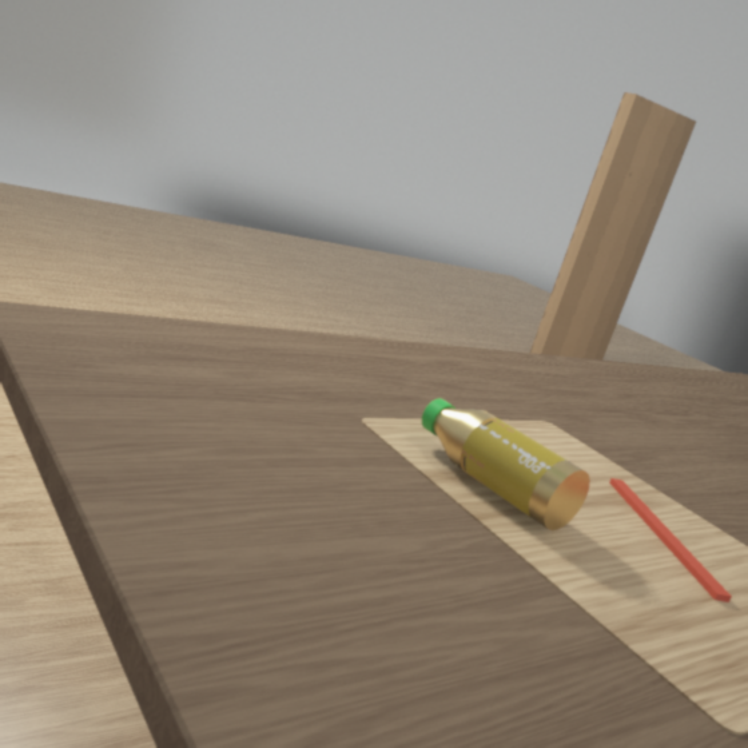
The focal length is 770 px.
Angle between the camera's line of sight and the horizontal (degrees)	17
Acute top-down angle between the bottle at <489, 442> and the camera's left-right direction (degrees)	50
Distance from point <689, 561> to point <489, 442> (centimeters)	17.4
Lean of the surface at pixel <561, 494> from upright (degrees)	1
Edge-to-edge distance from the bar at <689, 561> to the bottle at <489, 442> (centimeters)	8.1
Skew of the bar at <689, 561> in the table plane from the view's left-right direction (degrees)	82
